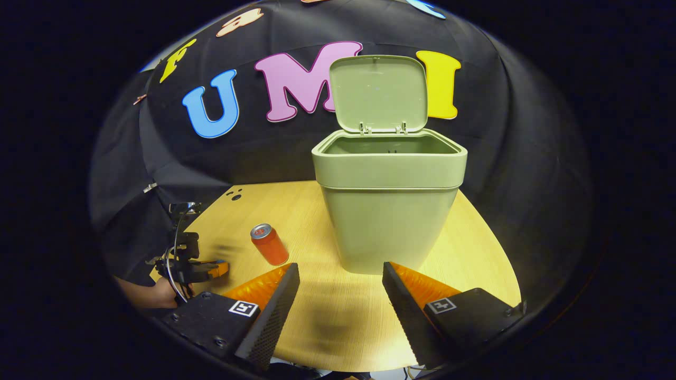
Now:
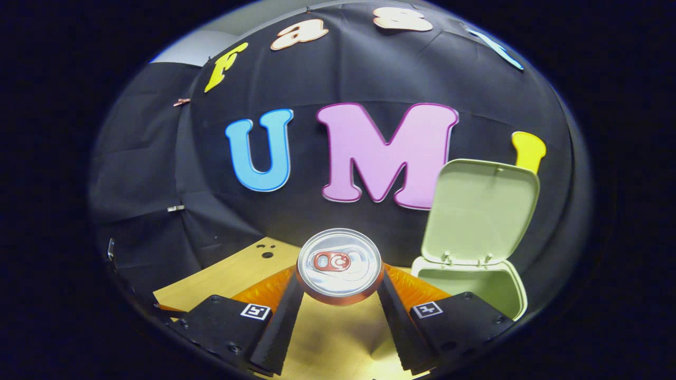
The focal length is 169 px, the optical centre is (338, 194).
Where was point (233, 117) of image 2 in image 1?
[187, 90]
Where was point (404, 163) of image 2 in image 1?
[325, 81]
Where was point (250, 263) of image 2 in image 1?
[223, 208]
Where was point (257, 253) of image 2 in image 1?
[228, 199]
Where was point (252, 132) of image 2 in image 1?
[205, 94]
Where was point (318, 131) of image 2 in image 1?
[257, 77]
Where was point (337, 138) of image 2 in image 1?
[271, 76]
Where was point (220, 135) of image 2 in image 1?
[178, 106]
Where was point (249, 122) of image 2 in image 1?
[202, 88]
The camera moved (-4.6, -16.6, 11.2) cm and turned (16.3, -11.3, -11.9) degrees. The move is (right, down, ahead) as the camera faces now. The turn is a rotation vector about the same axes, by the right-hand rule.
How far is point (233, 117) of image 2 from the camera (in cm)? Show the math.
In image 1: (187, 90)
Lens distortion: too large to triangulate
Estimated depth ≈ 46.3 cm
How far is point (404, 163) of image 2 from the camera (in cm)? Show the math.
In image 1: (325, 81)
Lens distortion: too large to triangulate
Estimated depth ≈ 38.7 cm
